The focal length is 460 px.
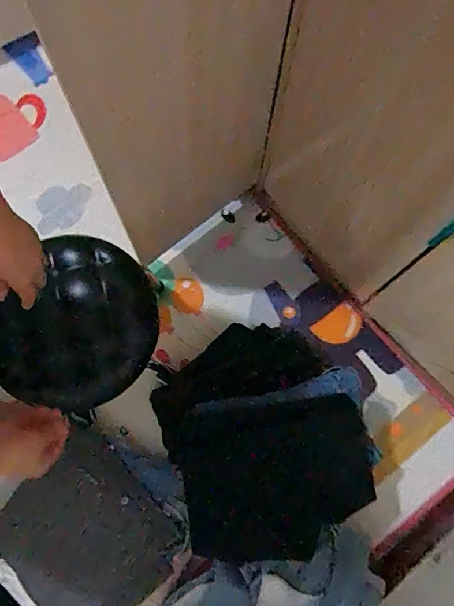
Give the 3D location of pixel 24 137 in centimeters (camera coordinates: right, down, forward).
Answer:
(-56.8, -46.4, 128.2)

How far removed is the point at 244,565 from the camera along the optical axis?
2.881 feet

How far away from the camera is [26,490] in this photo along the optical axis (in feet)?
3.19

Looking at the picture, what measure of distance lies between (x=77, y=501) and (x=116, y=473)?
103mm

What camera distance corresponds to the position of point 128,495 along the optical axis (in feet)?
3.17

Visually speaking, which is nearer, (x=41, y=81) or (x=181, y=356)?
(x=181, y=356)

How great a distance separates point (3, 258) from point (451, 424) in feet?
3.35

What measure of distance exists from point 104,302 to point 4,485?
0.50 m

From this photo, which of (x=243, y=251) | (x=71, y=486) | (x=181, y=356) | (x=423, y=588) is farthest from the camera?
(x=243, y=251)

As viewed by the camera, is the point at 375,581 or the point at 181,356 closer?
the point at 375,581

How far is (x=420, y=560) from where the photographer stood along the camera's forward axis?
0.90 m

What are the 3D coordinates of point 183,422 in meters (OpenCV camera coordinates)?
(-0.101, 0.274, 1.040)

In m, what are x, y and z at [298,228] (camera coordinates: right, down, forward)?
(0.169, -0.176, 1.109)

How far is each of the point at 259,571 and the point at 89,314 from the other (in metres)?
0.59

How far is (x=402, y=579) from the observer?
877 mm

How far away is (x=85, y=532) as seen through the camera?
0.95 m

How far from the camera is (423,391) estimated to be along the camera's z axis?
3.608 feet

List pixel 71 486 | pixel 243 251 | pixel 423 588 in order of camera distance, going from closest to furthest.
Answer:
pixel 423 588 < pixel 71 486 < pixel 243 251

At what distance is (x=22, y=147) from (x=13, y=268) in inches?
37.60

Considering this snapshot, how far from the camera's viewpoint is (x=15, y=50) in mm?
1253

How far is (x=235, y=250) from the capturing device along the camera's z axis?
47.89 inches

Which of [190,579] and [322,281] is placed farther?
[322,281]

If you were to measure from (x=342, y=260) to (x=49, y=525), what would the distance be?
2.847ft
